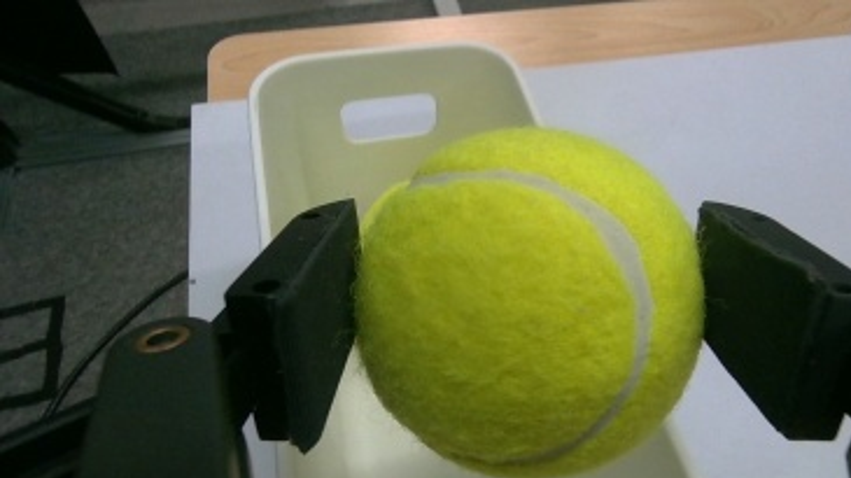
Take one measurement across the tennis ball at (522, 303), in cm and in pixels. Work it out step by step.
Actual size ≈ 6.7 cm
Edge pixels: (358, 312), (703, 294)
Size in pixels = √((703 − 358)² + (312 − 294)²) = 345 px
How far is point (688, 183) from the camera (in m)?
0.303
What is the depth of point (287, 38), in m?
0.380
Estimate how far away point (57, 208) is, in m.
1.038
